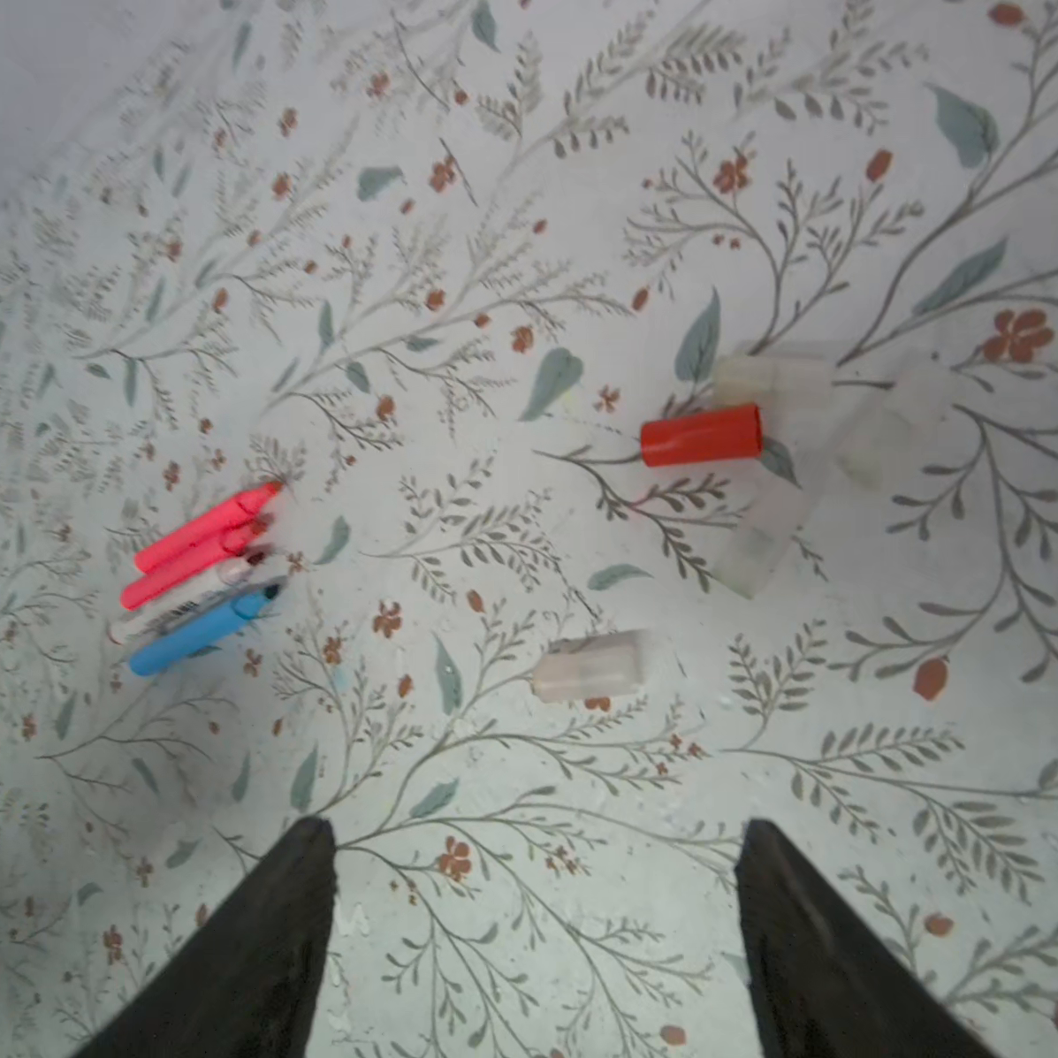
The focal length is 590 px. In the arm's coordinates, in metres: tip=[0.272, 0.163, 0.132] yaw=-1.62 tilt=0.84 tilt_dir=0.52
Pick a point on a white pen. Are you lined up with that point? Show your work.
White pen: at (185, 598)
Spot straight below the gripper: (716, 750)
Error right in the image ≈ -0.272 m
Error up in the image ≈ 0.058 m
Image right, in the arm's axes = (cos(yaw), sin(yaw)) = (cos(-1.62), sin(-1.62)) = (-0.049, -0.999)
Image up, in the arm's axes = (-sin(yaw), cos(yaw)) = (0.999, -0.049)
Move = error right · image right + error up · image up = -0.272 · (-0.049, -0.999) + 0.058 · (0.999, -0.049) = (0.071, 0.269) m
Goal = tip + move = (0.272, 0.163) + (0.071, 0.269) = (0.343, 0.432) m
Length of the move = √(0.071² + 0.269²) = 0.278 m
Lined up (within 0.02 m)? 0.278 ≥ 0.02, so no
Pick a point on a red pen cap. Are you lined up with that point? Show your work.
Red pen cap: at (710, 436)
Spot straight below the gripper: (716, 750)
Error right in the image ≈ 0.009 m
Error up in the image ≈ 0.094 m
Image right, in the arm's axes = (cos(yaw), sin(yaw)) = (cos(-1.62), sin(-1.62)) = (-0.049, -0.999)
Image up, in the arm's axes = (-sin(yaw), cos(yaw)) = (0.999, -0.049)
Move = error right · image right + error up · image up = 0.009 · (-0.049, -0.999) + 0.094 · (0.999, -0.049) = (0.093, -0.014) m
Goal = tip + move = (0.272, 0.163) + (0.093, -0.014) = (0.365, 0.149) m
Length of the move = √(0.093² + (-0.014)²) = 0.094 m
Lined up (within 0.02 m)? 0.094 ≥ 0.02, so no
